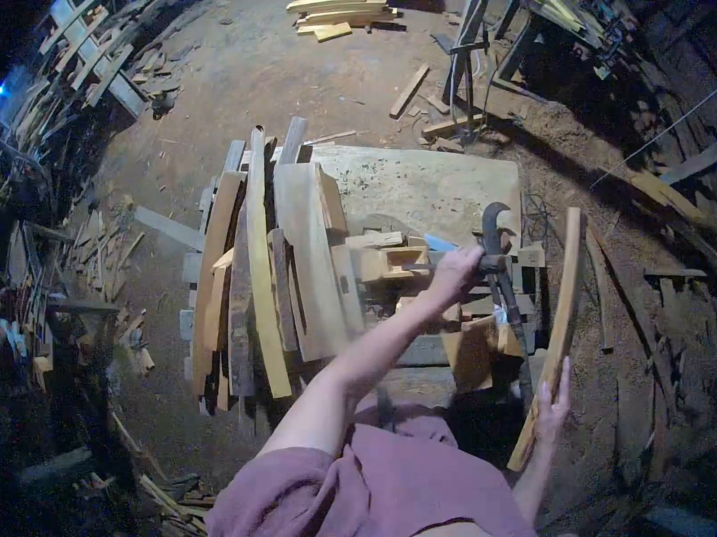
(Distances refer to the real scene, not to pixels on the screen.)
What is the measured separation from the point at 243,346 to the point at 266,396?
13.8 centimetres

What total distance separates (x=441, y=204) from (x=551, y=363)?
49.2 cm

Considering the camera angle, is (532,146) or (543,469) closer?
(543,469)

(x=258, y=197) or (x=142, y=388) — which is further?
(x=142, y=388)

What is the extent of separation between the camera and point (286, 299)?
0.553 metres

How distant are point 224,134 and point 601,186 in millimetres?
2595

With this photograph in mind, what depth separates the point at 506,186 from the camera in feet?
2.278

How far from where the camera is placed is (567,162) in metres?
1.381

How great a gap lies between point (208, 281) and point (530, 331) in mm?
775

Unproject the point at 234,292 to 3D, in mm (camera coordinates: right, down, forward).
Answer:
(-275, 51, 565)

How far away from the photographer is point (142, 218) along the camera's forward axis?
0.748m

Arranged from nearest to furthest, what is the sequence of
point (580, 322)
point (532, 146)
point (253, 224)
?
point (253, 224) → point (580, 322) → point (532, 146)

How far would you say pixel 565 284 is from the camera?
31.5 centimetres

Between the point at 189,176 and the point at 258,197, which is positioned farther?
the point at 189,176

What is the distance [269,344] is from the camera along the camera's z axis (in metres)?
0.553

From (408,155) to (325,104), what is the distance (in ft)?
3.553

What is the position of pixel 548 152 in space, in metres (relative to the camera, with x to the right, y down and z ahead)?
(1.244, -0.790, 1.396)

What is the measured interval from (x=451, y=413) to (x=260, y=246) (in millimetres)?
589

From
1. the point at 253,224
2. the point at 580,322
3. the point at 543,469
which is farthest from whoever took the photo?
the point at 580,322

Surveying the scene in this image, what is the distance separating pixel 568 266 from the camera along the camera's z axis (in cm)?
31.3

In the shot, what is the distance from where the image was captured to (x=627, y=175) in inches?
50.92

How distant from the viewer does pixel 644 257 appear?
1.089m

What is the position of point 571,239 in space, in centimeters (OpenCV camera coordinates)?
(30.6, -4.3, 31.2)
